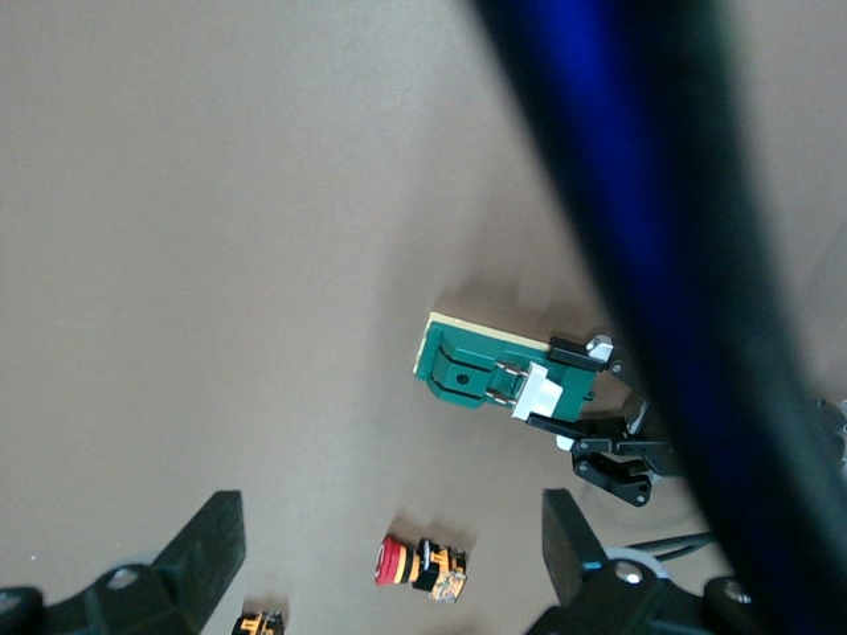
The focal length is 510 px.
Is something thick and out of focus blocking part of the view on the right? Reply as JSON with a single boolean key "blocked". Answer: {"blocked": true}
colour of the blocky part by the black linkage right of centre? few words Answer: Green with a cream edge
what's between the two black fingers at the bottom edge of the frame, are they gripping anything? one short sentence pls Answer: The fingers are open and not gripping anything.
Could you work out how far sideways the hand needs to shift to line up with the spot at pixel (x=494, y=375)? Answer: From here, 2.3 inches to the right.
